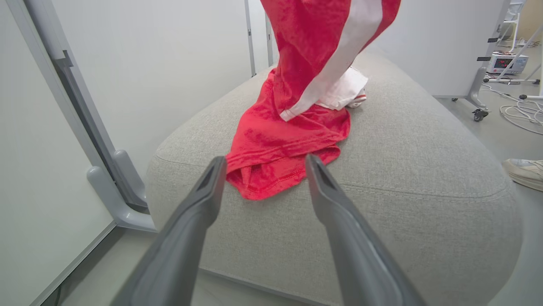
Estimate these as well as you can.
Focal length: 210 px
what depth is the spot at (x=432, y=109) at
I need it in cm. 34.5
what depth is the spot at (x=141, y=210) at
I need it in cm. 60.7
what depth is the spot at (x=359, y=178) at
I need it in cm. 24.2
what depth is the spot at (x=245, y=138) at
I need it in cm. 27.7
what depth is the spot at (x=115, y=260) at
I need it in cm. 53.8
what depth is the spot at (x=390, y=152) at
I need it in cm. 25.7
